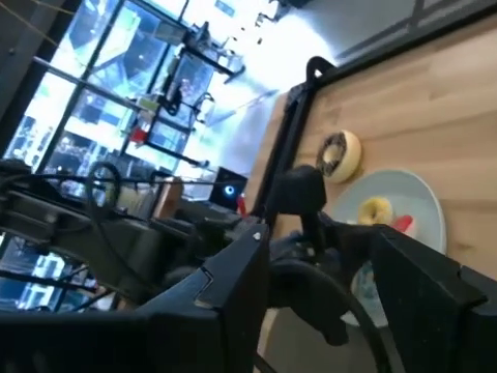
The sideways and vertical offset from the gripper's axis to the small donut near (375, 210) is 86 millimetres to the right and 117 millimetres down.
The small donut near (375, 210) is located 310 millimetres from the end effector's fingertips.
